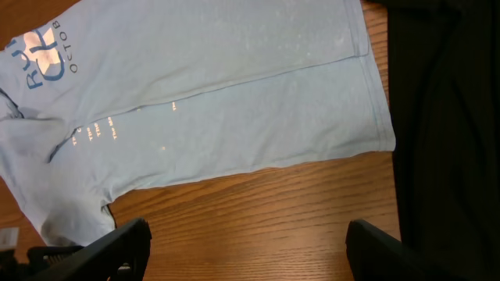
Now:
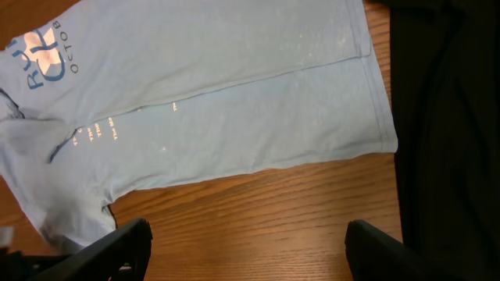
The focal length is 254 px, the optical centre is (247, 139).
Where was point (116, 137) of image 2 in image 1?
[115, 137]
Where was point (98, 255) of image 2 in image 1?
on the gripper
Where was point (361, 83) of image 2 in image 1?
[359, 82]
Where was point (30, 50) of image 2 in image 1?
[30, 50]
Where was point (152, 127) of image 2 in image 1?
[152, 127]
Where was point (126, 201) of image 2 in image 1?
[126, 201]
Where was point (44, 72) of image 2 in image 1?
[44, 72]
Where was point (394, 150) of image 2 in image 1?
[392, 148]
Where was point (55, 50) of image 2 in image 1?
[55, 50]
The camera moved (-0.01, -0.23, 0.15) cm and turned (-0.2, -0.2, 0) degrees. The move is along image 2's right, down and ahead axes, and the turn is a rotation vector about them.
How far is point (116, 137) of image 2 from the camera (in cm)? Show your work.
Same point in image 1: (115, 137)
Lens distortion: small
Corrected for the turn = (115, 137) rotated by (0.2, 0.2, 0) degrees = (116, 136)
Shift in y = 136 - 137 = -1 px, too small to triangulate
Estimated depth: about 40.4 cm
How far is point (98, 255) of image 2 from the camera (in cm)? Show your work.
Same point in image 1: it moves with the camera, so can't triangulate
Estimated depth: about 6.4 cm
